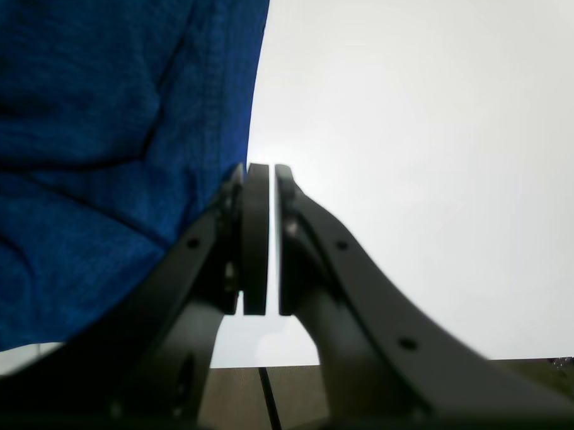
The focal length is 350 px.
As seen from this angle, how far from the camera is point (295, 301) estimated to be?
100 mm

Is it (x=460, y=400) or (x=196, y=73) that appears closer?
(x=460, y=400)

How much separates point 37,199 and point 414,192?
18.6 cm

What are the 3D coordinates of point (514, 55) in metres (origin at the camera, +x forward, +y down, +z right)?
(0.188, -0.083, 0.118)

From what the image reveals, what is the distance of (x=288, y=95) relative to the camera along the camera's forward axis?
0.162 meters

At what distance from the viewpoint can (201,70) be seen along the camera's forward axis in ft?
0.448

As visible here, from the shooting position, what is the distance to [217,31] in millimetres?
137

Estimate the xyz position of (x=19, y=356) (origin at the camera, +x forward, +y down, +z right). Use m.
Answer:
(0.155, 0.067, -0.127)

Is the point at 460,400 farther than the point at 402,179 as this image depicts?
No

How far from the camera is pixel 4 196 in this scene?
0.132m

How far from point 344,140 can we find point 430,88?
5.1 cm

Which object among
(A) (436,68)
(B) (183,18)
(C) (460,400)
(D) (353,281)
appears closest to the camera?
(C) (460,400)

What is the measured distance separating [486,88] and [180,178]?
0.544ft

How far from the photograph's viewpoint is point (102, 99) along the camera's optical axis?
0.134 m

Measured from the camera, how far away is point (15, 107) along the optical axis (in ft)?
0.411

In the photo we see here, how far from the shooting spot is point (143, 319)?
0.194 feet

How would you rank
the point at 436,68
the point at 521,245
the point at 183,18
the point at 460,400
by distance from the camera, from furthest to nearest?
the point at 521,245
the point at 436,68
the point at 183,18
the point at 460,400

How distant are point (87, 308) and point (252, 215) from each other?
10.7 cm

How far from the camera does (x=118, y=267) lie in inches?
5.81

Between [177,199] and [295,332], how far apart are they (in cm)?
11.2

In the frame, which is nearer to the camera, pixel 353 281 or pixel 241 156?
pixel 353 281

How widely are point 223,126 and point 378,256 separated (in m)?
0.121

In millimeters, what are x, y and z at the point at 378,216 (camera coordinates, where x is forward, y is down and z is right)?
(199, 1, 51)
